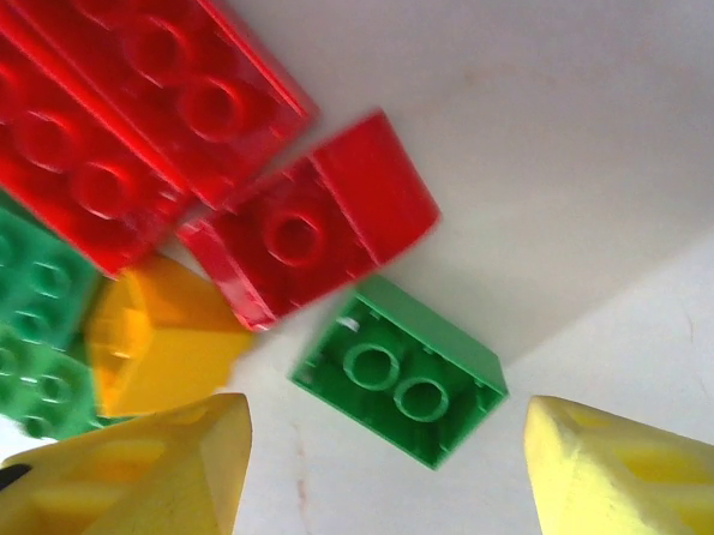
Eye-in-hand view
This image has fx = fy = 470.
1. To slide the small green brick located at (46, 389) away from the centre of the photo, which side of it should I push, right or left?
right
2. After a horizontal mirror of the image, is the red lego located at (329, 218) found to the right or left of the small green brick located at (46, 389)?
left
